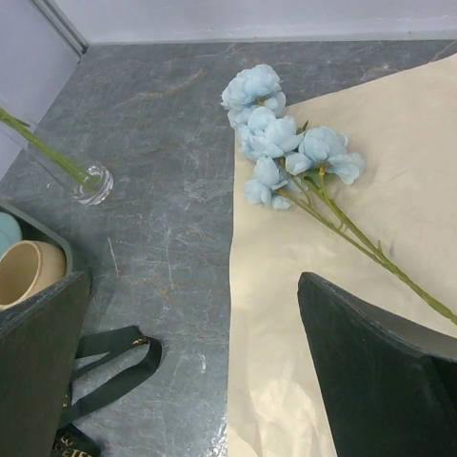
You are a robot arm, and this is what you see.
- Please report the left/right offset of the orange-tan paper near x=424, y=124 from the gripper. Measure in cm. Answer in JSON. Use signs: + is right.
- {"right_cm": 24.7}
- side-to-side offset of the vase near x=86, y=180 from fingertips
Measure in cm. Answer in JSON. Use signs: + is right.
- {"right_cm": -16.2}
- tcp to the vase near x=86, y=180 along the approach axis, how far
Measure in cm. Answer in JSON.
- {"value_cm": 33.5}
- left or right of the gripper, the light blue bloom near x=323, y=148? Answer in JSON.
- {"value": "right"}
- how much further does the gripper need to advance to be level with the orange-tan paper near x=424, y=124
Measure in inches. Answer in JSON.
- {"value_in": 10.3}
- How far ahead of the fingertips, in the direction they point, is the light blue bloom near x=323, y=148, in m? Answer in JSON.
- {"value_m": 0.215}
